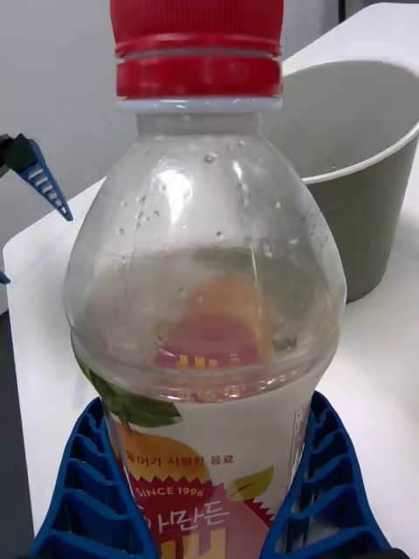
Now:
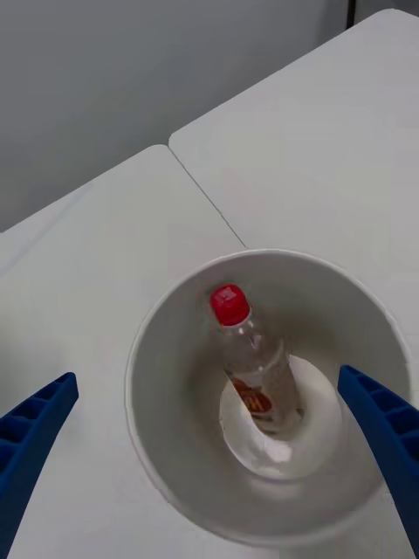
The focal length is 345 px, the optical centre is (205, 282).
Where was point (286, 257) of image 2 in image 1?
[316, 68]
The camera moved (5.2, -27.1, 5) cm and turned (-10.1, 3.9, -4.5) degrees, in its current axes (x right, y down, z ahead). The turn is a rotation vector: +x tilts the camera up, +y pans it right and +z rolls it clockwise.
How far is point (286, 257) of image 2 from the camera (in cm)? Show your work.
In image 1: (316, 68)
Lens distortion: small
With the camera's turn undone = (316, 68) rotated by (10.1, -3.9, 4.5) degrees = (324, -11)
Shift in y = -11 - 257 = -268 px
Pixels from centre = -11 - 282 = -293 px
Depth = (focal length · move down - pixels from centre · move ahead) / shift = (345 · (-27.1) - (-293) · 5) / (-268) = (-9349.5 - (-1465)) / (-268) = -7884.5 / (-268) = 29.4 cm
